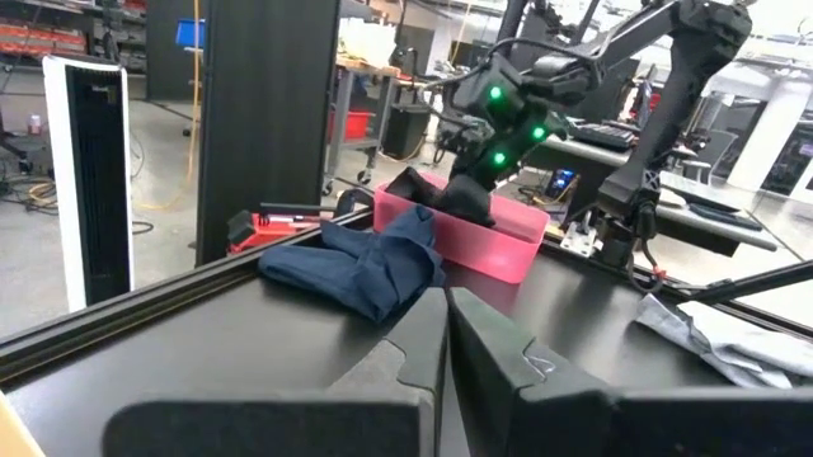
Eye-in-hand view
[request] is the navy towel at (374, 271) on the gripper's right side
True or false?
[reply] false
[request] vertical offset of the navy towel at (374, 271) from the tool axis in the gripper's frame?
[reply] 13.0 centimetres down
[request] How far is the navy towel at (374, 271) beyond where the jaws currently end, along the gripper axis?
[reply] roughly 29.6 centimetres
